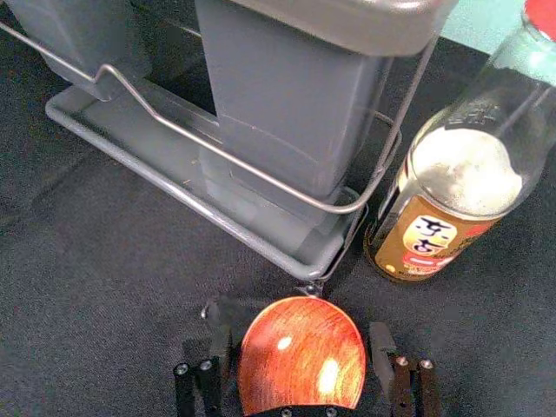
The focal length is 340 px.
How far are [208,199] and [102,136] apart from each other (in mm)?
89

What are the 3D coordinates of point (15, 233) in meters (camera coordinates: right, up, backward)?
(-0.168, -0.015, -0.217)

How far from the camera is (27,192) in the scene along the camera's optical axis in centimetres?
23.2

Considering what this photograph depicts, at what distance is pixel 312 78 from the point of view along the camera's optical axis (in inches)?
4.06

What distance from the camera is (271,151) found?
0.490 ft

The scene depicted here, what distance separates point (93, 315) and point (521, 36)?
226 mm

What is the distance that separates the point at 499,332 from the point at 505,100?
14.7 centimetres

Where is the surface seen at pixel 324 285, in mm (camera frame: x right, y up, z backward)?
(28, -45, -204)

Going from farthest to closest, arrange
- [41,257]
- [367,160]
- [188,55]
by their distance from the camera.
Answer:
[188,55]
[367,160]
[41,257]

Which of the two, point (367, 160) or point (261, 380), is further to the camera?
point (367, 160)

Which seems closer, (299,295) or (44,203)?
(299,295)

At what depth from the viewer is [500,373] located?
0.183 meters

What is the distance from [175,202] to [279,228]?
7.5cm

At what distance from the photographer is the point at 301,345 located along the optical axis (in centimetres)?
16.6

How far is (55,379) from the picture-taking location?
177mm

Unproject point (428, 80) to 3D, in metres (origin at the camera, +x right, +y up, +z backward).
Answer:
(0.136, 0.116, -0.305)

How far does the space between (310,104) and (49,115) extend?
0.217 meters

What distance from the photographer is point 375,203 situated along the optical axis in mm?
236

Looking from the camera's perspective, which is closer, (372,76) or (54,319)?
(372,76)

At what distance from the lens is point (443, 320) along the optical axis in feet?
0.641

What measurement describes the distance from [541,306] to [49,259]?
0.297 metres

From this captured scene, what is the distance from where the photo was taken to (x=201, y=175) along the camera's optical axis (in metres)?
0.226

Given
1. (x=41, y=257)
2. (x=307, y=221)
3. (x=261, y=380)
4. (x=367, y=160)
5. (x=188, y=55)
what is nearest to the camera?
(x=261, y=380)
